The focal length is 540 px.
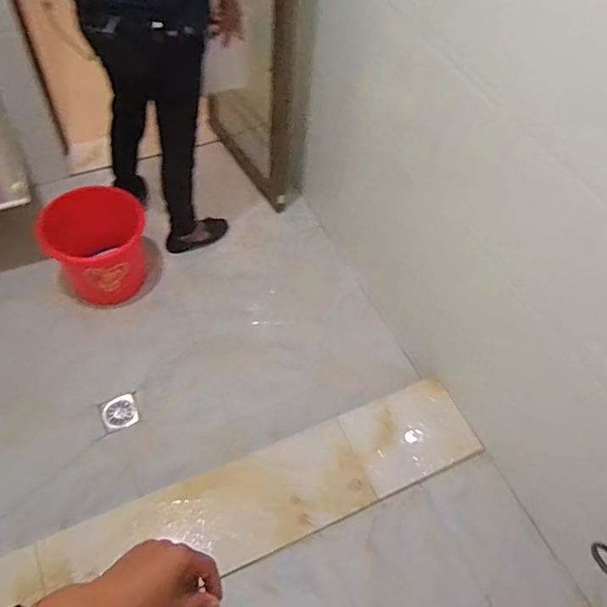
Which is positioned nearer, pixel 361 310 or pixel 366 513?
pixel 366 513

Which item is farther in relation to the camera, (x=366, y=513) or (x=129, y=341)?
(x=129, y=341)

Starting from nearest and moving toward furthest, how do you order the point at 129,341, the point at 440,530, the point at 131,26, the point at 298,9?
the point at 131,26
the point at 440,530
the point at 298,9
the point at 129,341

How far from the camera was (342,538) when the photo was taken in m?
1.340

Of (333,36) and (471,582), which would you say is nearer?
(471,582)

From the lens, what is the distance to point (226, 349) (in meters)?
1.751

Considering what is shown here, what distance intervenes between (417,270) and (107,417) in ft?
3.491

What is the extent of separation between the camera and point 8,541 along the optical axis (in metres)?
1.375

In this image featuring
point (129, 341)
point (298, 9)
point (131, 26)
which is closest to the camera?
point (131, 26)

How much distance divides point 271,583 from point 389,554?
0.978ft

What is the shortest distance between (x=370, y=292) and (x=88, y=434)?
0.986 meters

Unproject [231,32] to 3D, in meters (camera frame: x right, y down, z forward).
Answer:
(-0.203, -0.758, 1.510)

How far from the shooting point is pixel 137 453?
5.021 feet

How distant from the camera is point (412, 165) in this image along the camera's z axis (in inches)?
70.08

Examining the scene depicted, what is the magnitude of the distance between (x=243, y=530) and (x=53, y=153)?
5.132 ft

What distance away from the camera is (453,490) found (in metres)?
1.414

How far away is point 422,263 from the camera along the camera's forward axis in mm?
1765

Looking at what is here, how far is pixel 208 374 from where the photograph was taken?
1.699 meters

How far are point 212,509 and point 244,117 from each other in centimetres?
138.5

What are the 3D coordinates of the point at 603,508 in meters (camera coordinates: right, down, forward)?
(0.663, 0.453, 1.193)

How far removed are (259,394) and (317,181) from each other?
811mm

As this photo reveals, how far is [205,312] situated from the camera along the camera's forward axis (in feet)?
6.010

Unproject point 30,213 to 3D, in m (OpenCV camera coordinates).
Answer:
(-1.083, -0.359, 2.144)
